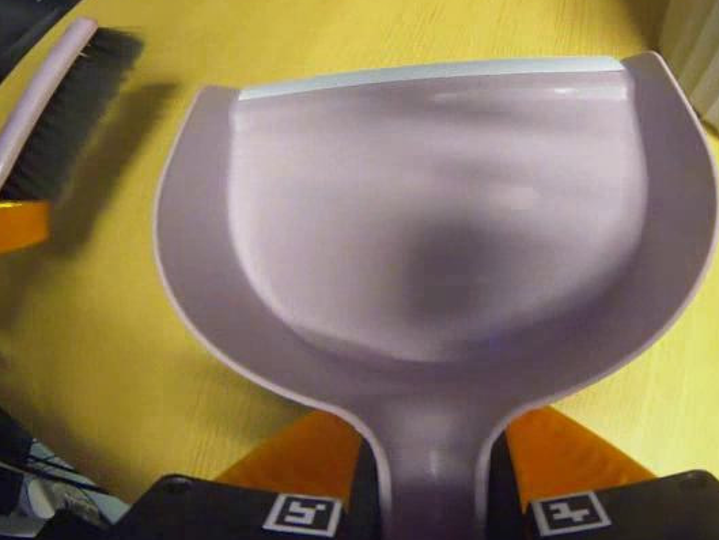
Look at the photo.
Which lies at a shorter distance from the camera: point (638, 373) or point (76, 358)? Reply in plain English.
Point (638, 373) is in front.
Of point (553, 173) and point (113, 378), which one is farther from the camera? Reply in plain English.
Point (113, 378), by depth.
closer to camera: point (207, 113) or point (383, 41)? Reply in plain English.
The nearer one is point (207, 113).
